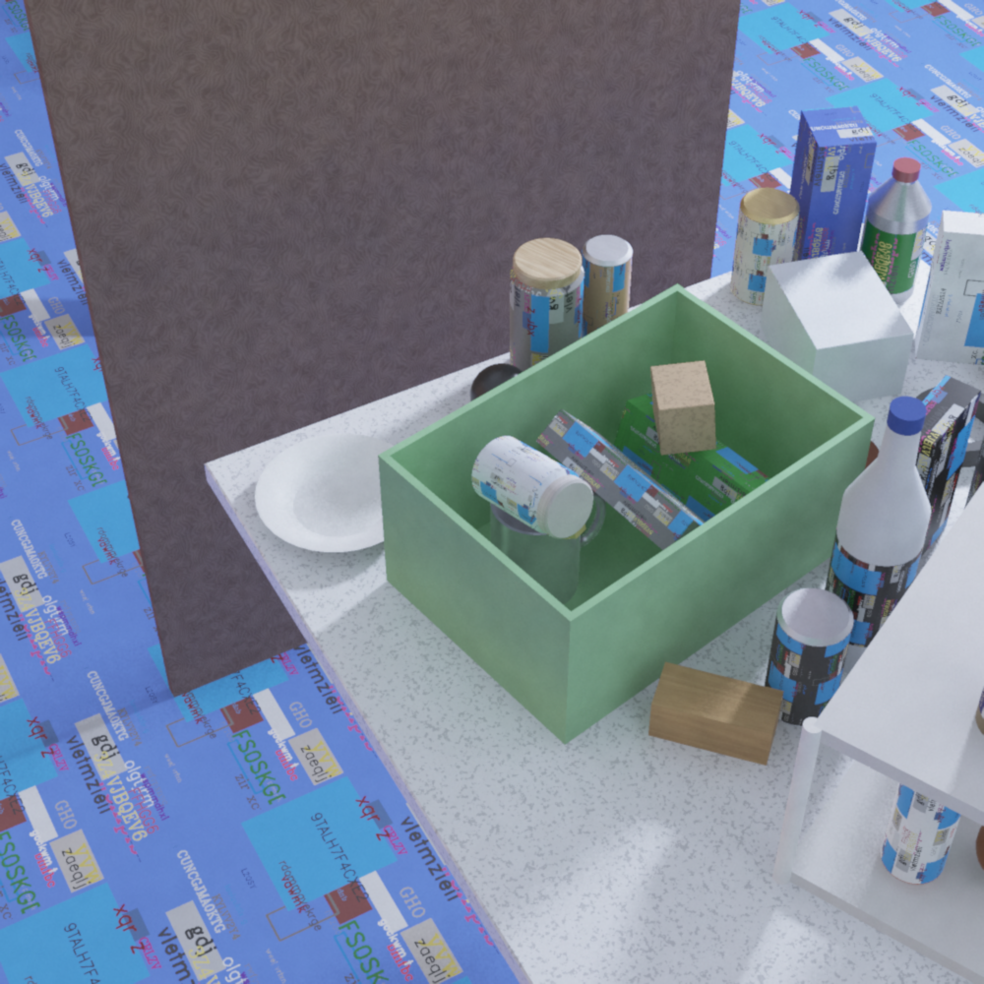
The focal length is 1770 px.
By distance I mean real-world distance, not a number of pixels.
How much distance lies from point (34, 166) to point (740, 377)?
2154 millimetres

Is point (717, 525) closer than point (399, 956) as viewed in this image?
Yes

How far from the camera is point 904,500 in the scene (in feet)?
4.908

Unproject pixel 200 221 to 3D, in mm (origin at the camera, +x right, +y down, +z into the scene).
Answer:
(-337, -312, 2044)

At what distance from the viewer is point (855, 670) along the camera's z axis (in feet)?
4.514

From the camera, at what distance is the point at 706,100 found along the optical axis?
232.6cm

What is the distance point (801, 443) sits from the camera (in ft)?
5.666

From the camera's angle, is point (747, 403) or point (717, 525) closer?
point (717, 525)

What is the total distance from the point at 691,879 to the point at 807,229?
80.9 cm

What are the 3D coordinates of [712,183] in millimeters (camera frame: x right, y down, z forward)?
(304, -425, 2434)

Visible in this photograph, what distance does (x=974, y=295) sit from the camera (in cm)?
188.0

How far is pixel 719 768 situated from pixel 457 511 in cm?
36.3

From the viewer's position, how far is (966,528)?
148.2 cm

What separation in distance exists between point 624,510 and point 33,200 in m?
2.138

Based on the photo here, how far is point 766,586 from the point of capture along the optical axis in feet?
5.516

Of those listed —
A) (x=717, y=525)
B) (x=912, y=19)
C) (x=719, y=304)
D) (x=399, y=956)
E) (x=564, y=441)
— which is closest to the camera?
(x=717, y=525)

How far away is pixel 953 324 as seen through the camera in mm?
1911
